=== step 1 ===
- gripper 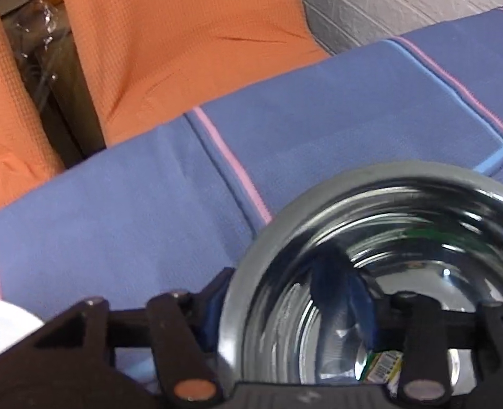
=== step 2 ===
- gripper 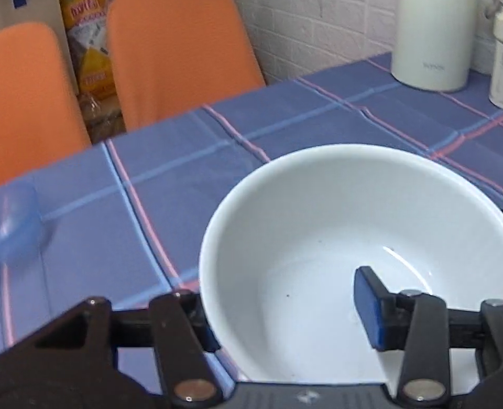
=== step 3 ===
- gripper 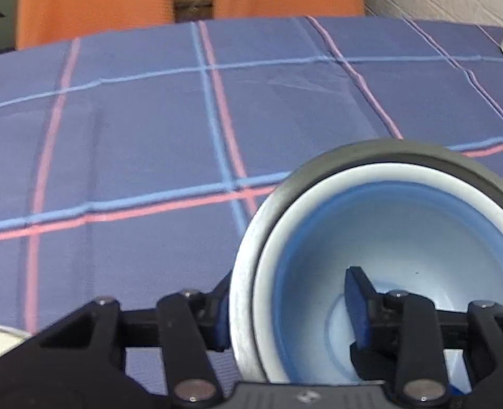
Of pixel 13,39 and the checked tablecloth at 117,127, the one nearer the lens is the checked tablecloth at 117,127.
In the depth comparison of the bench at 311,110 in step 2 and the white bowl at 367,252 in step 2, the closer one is the white bowl.
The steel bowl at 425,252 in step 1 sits 144 mm from the camera.
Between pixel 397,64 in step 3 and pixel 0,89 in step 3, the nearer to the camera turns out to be pixel 0,89 in step 3.
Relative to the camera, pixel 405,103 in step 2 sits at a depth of 493 mm.
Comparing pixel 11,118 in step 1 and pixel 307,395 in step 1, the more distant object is pixel 11,118 in step 1.
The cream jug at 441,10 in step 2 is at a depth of 452 mm.
